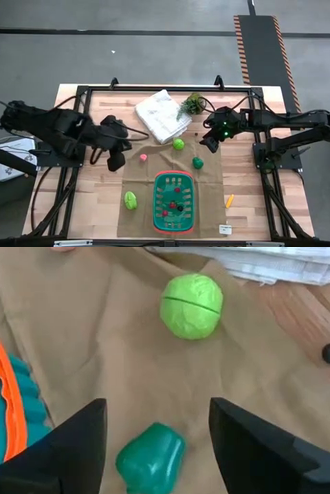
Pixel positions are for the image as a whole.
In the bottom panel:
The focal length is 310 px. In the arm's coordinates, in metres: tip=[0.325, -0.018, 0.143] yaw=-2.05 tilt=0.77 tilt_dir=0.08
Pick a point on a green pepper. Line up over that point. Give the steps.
Green pepper: pixel (148, 461)
Where the gripper would land: (236, 429)
Error right in the image ≈ -0.056 m
Error up in the image ≈ -0.024 m
Image right, in the arm's axes = (cos(yaw), sin(yaw)) = (cos(-2.05), sin(-2.05)) = (-0.461, -0.887)
Image up, in the arm's axes = (-sin(yaw), cos(yaw)) = (0.887, -0.461)
Move = error right · image right + error up · image up = -0.056 · (-0.461, -0.887) + (-0.024) · (0.887, -0.461) = (0.005, 0.061) m
New position = tip + move = (0.325, -0.018) + (0.005, 0.061) = (0.330, 0.043) m
Length of the move = √(0.005² + 0.061²) = 0.061 m
Lined up before the move (within 0.02 m)? 0.061 ≥ 0.02, so no
